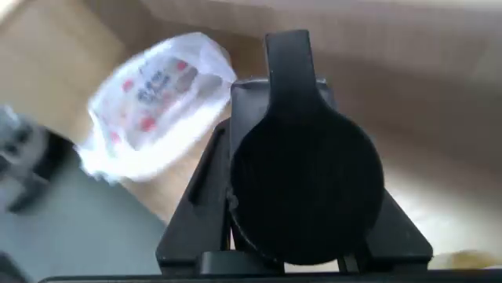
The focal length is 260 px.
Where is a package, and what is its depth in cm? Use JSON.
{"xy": [158, 103], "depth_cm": 63.7}
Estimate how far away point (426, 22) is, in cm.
38.6
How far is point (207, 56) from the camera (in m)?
0.54
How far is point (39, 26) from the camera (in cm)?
66.8
